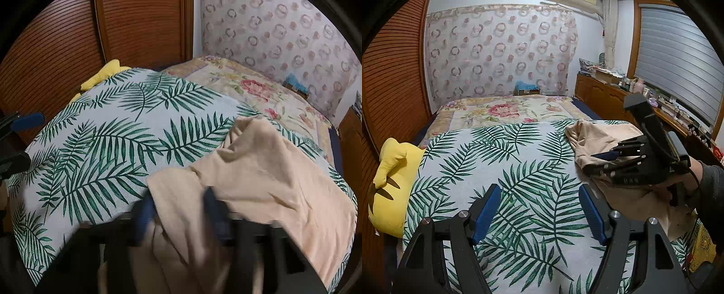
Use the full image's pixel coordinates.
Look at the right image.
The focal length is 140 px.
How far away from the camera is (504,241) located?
14.0cm

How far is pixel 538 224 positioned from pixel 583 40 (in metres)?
2.501

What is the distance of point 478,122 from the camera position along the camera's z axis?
0.881m

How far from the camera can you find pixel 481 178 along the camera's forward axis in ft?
0.687

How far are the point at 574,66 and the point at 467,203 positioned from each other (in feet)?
7.736

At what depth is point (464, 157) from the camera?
0.239 m

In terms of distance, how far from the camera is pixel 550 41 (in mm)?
1582

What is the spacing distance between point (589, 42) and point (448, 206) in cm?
259.9

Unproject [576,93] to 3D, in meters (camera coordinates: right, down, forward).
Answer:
(0.632, -0.946, 2.121)

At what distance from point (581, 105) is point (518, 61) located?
1.139m

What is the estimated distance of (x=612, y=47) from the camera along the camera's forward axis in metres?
1.505

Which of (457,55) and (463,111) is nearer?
(463,111)

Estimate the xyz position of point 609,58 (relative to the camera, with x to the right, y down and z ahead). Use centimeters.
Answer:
(110.4, -145.0, 161.2)

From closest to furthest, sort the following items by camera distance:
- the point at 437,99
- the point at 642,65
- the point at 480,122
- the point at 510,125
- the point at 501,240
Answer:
the point at 501,240, the point at 510,125, the point at 480,122, the point at 642,65, the point at 437,99

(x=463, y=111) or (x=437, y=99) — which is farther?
(x=437, y=99)

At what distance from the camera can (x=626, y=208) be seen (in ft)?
0.579

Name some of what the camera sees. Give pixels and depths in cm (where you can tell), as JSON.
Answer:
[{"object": "palm-leaf bedspread", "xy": [507, 162], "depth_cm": 24.2}, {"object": "yellow cushion", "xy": [391, 181]}, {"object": "beige garment", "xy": [597, 140], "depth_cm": 27.4}]

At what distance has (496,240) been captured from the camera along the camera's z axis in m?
0.139
